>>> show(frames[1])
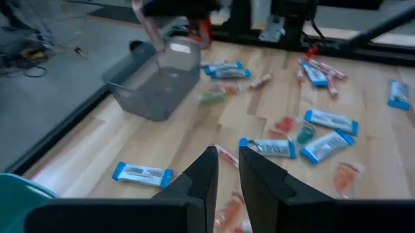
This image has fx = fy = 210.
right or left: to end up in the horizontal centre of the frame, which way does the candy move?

Left.

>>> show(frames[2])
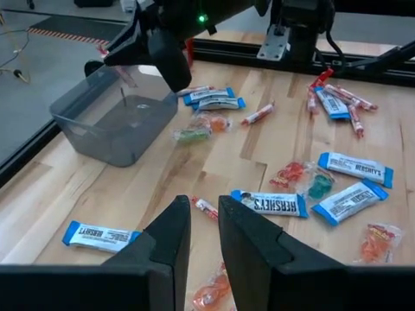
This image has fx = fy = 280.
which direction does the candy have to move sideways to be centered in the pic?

Left.

